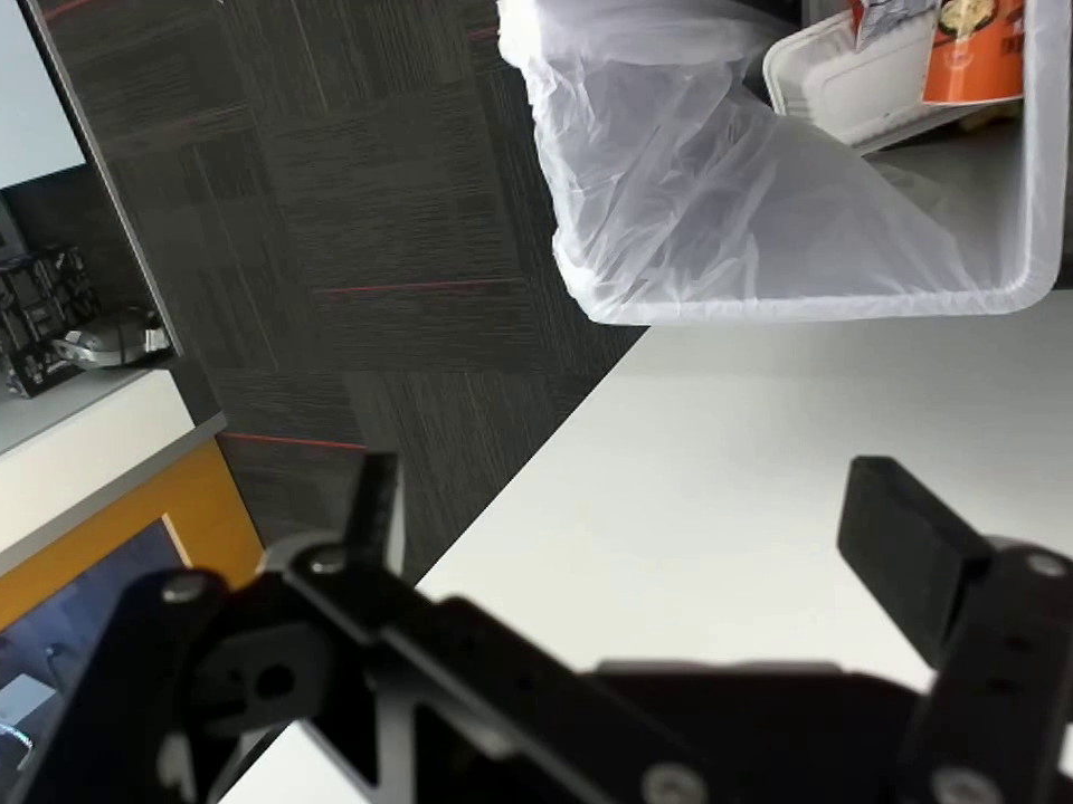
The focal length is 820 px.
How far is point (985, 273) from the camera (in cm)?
59.5
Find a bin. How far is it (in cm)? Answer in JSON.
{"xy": [732, 221], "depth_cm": 75.1}
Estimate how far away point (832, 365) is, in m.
1.076
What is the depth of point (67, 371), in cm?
277.0
